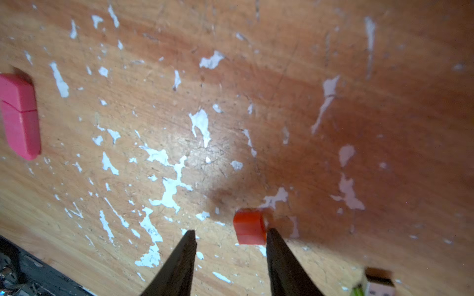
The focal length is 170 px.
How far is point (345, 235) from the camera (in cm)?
8.8
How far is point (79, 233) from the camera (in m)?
0.16
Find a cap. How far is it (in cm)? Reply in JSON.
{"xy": [250, 227], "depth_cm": 9.5}
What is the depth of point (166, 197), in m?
0.11
